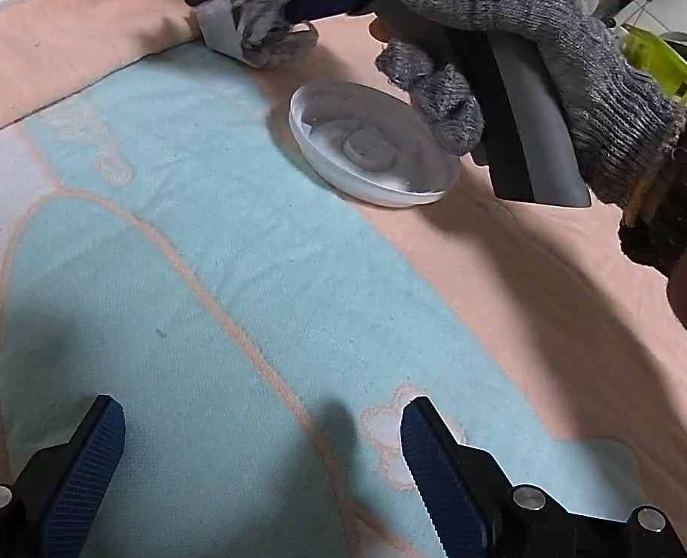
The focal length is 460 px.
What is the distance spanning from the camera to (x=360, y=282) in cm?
18.4

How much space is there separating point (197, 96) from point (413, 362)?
17.5cm

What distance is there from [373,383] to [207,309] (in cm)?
6.1

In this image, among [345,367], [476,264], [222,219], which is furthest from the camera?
[476,264]

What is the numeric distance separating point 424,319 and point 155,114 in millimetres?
158

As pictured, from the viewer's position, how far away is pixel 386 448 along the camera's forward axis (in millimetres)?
142

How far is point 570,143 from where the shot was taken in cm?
16.7

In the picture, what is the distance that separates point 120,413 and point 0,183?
111mm

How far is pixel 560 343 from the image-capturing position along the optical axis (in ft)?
0.705

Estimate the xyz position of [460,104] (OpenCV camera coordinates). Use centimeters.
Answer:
(5.0, -7.1, 17.8)

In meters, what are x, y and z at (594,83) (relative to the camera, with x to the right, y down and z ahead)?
(0.101, -0.074, 0.151)

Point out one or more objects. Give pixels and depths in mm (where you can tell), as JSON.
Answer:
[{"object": "clear plastic lid", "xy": [372, 150]}, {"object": "paper ball", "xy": [266, 37], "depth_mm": 251}]

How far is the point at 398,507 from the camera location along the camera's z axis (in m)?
0.130

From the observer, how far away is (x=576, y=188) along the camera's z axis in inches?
6.59

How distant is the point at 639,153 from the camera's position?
0.492 ft

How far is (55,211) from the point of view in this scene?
0.145 metres

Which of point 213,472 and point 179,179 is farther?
point 179,179
